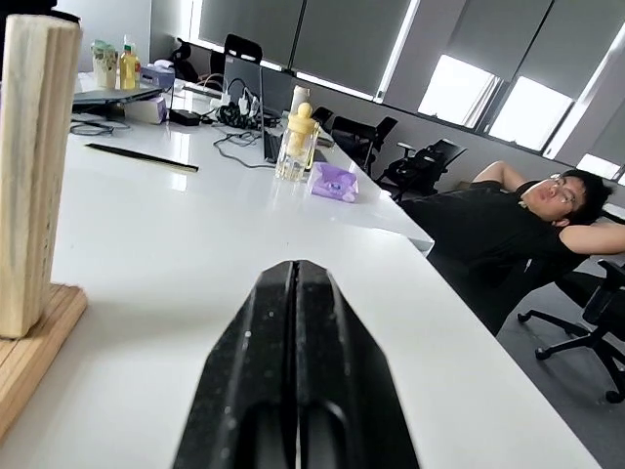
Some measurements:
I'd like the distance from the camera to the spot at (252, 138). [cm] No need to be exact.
Estimated at 106 cm.
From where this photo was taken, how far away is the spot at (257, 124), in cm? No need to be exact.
It's about 121 cm away.
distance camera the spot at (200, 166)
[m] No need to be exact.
Estimated at 0.69 m.
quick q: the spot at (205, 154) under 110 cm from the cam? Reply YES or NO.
YES
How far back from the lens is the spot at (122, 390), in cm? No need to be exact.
It's about 23 cm away.
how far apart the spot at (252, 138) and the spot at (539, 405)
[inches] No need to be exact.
approx 41 in
